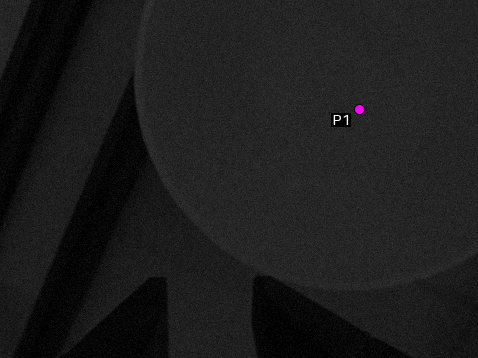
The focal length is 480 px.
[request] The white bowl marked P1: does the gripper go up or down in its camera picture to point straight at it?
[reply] Up.
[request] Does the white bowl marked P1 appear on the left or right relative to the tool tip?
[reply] Right.
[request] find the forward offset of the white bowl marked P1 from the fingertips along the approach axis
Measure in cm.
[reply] 13.1 cm.
